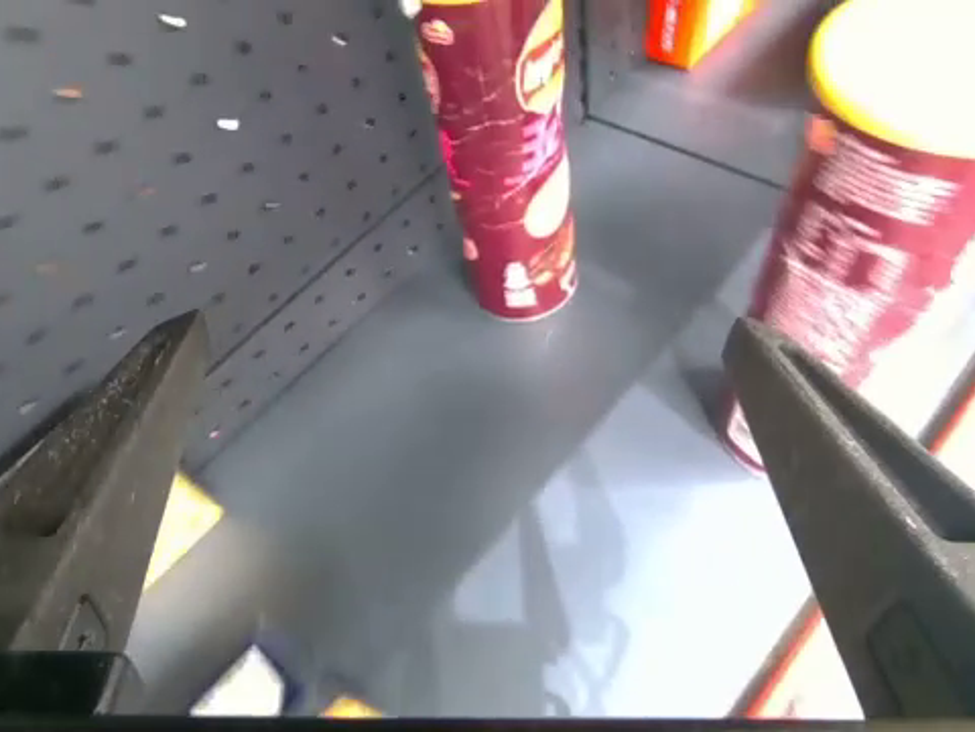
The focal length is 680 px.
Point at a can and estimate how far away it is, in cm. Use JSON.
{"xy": [492, 59], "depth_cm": 26.2}
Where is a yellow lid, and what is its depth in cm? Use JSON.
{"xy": [935, 72], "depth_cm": 17.0}
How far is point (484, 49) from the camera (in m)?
0.26
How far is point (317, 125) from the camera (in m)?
0.34
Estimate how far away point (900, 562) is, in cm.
7.6
